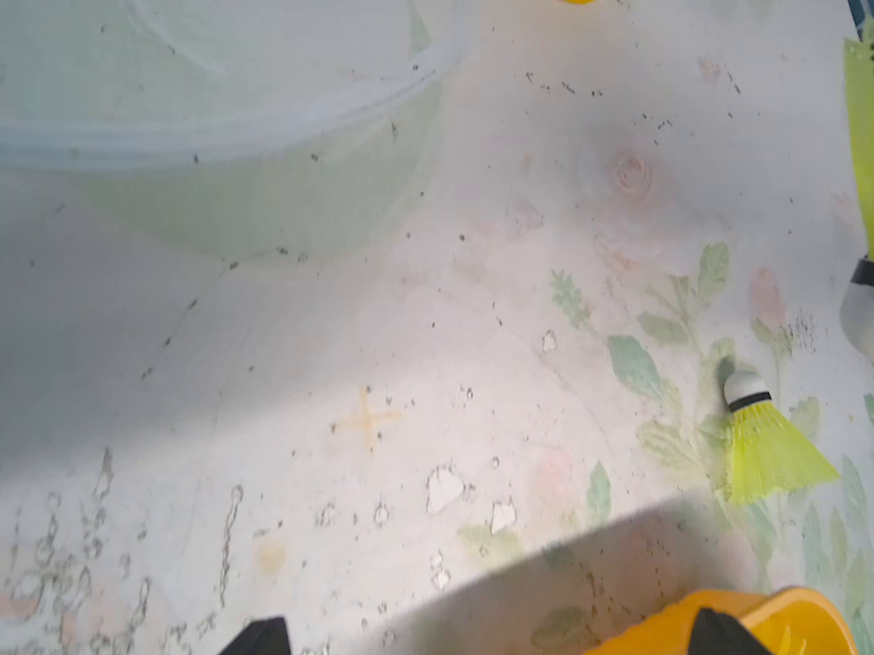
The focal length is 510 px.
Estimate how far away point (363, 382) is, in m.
0.24
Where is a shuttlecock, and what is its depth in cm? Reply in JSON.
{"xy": [773, 464], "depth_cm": 31.2}
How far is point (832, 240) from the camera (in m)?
0.47
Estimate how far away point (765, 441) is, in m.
0.32
